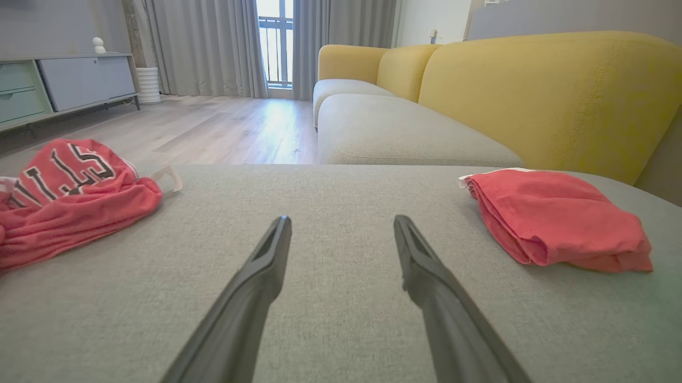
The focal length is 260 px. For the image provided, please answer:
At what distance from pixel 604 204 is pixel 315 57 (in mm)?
3663

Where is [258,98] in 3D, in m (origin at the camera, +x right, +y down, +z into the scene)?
(-1.115, -1.405, 3.472)

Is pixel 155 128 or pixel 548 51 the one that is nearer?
pixel 548 51

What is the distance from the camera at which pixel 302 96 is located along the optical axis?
3.551 meters

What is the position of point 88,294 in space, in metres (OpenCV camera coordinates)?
(-0.201, 0.073, 0.197)

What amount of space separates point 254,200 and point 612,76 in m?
0.844

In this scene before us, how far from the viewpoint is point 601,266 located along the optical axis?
239 mm

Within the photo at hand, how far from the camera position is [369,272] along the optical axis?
23.2 centimetres

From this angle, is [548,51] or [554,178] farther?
[548,51]

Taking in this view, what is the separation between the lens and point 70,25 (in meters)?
2.007

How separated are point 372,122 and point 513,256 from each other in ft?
2.283

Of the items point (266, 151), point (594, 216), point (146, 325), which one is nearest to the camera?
point (146, 325)

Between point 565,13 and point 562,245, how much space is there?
1.293m

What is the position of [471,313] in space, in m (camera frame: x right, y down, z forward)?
(0.032, 0.028, 0.064)

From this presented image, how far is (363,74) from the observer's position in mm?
2657

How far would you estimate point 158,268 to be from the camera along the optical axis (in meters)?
0.223

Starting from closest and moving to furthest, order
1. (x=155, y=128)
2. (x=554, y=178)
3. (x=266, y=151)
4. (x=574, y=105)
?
(x=554, y=178)
(x=574, y=105)
(x=266, y=151)
(x=155, y=128)

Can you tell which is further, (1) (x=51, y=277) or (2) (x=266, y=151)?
(2) (x=266, y=151)

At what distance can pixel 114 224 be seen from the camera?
0.849 ft

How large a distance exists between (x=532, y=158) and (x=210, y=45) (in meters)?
3.756

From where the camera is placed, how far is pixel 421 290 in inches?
3.07

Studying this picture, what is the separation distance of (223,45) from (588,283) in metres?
3.989

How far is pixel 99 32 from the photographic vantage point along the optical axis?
230.6 centimetres
